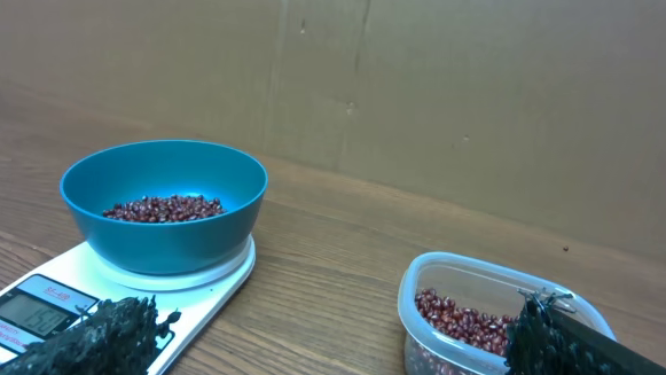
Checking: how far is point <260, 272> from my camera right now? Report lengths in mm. Approximately 391 mm.
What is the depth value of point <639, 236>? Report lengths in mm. Approximately 551 mm.
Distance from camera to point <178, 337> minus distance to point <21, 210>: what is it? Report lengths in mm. Approximately -142 mm.
